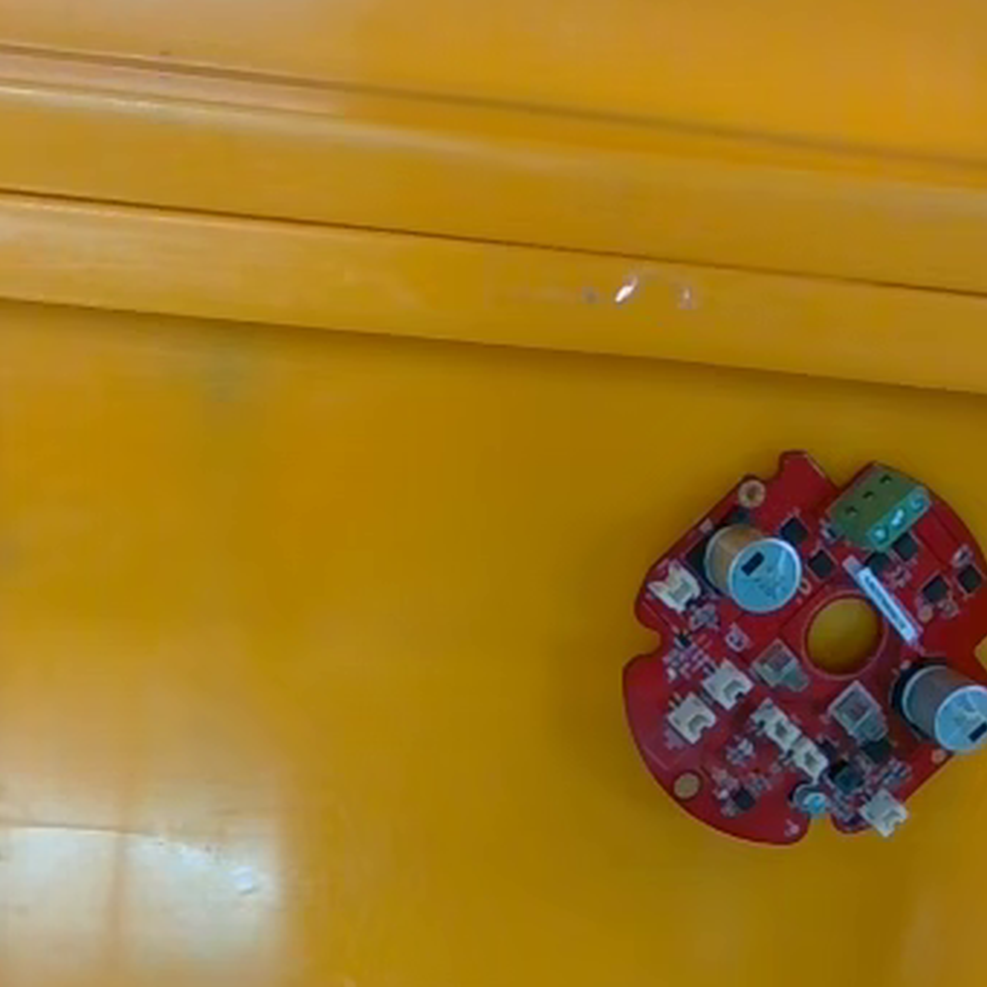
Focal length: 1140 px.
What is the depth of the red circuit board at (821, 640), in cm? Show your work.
True size: about 9.0 cm
Endpoints: (669, 793), (951, 511)
Apparent size = sqrt((951 - 669)^2 + (793 - 511)^2) = 399 px
Depth = focal length * true size / apparent size = 1140 * 9.0 / 399 = 25.7 cm
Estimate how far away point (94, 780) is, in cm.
27.3
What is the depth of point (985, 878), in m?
0.298
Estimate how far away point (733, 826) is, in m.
0.267
